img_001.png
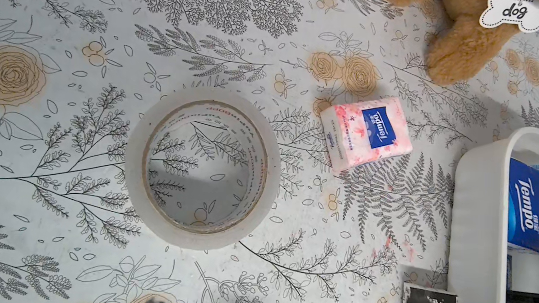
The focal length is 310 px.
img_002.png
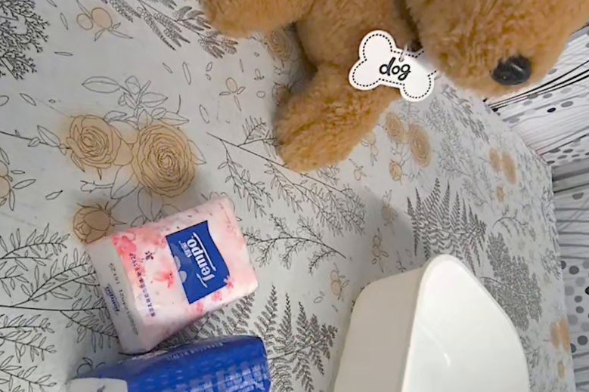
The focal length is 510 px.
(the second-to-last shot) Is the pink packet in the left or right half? right
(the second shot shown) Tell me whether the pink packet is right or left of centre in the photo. left
